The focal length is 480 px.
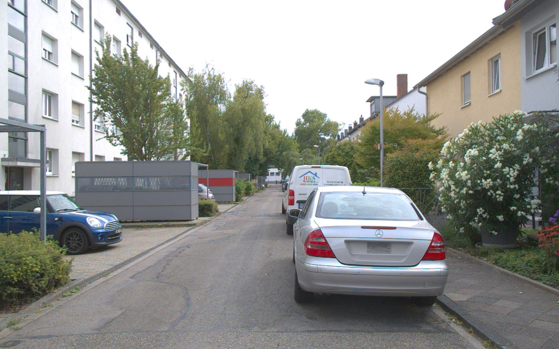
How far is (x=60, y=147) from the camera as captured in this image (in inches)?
1004

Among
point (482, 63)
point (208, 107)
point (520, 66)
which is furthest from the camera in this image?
point (208, 107)

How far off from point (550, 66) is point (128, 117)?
59.1 feet

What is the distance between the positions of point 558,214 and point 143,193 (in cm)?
1494

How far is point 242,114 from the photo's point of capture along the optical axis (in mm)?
48994

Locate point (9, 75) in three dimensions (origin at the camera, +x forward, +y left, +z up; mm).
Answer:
(21113, 11795, 4130)

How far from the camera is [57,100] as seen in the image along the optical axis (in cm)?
2585

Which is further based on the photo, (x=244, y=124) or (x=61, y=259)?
(x=244, y=124)

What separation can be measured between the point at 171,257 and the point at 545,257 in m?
7.03

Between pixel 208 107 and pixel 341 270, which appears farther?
pixel 208 107

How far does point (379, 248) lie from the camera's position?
17.2 ft

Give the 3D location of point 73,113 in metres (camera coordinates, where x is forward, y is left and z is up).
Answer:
(28.15, 12.00, 3.37)

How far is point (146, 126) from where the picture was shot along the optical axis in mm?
23259

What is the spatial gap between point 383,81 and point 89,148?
20.8 metres

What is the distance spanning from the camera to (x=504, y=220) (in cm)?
896

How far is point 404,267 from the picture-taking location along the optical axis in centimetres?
519

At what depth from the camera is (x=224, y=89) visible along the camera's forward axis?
50.5 meters

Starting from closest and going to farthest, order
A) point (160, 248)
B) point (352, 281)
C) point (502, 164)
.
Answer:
point (352, 281)
point (502, 164)
point (160, 248)

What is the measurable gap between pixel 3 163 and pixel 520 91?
2000 centimetres

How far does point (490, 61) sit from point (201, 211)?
530 inches

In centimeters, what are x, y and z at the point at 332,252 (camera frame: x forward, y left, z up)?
(524, -58, -81)

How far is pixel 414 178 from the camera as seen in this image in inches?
580

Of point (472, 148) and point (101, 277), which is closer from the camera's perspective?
point (101, 277)
